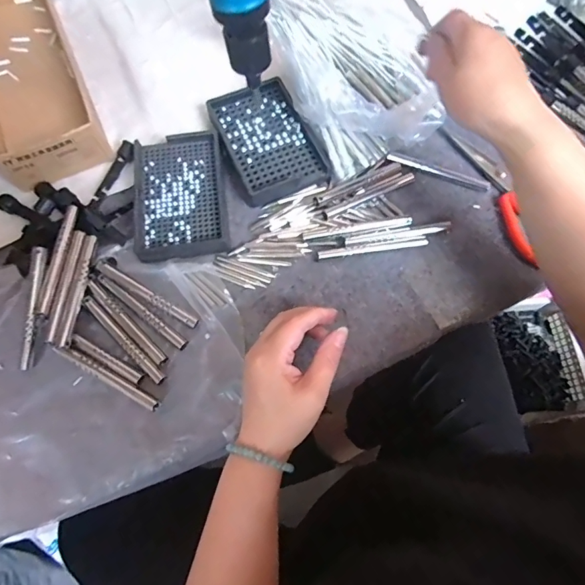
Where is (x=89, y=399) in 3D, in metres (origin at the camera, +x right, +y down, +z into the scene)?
(-0.178, 0.094, 0.360)

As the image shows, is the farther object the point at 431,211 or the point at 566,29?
the point at 566,29

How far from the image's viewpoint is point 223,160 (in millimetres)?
434

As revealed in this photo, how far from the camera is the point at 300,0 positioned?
0.42m

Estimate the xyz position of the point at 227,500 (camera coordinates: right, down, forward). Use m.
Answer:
(-0.048, 0.153, 0.303)

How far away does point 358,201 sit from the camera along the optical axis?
43.2 centimetres

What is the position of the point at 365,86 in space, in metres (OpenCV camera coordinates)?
(0.082, -0.228, 0.455)

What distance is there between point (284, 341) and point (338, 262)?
133 mm

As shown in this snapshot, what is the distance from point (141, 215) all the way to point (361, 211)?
0.23 meters

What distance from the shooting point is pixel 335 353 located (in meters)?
0.32

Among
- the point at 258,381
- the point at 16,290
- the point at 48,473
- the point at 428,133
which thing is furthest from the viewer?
the point at 428,133

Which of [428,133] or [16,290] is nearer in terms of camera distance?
[16,290]

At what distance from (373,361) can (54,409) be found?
28.4 centimetres

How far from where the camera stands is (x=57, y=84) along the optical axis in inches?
19.29

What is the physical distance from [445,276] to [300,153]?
0.643ft

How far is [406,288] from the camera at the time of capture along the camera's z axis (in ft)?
1.31

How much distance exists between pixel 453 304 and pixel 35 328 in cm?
39.0

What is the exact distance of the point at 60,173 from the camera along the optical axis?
434mm

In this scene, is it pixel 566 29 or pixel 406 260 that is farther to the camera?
pixel 566 29

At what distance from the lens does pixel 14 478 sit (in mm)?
331

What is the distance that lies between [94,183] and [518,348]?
912mm

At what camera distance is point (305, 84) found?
0.43m

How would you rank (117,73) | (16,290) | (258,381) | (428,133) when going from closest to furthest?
(258,381) → (16,290) → (428,133) → (117,73)
